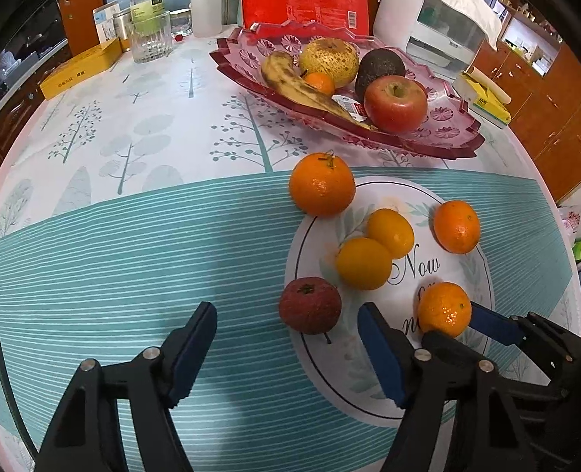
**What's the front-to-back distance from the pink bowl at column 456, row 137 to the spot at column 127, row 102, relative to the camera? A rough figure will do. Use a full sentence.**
Compared with the pink bowl at column 456, row 137, the spot at column 127, row 102 is farther from the lens by 44 mm.

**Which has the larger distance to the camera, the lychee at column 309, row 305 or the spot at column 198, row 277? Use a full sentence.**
Of the lychee at column 309, row 305 and the spot at column 198, row 277, the camera is farther from the spot at column 198, row 277.

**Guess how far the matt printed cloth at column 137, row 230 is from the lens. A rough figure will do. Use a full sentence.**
The matt printed cloth at column 137, row 230 appears at a camera distance of 150 mm.

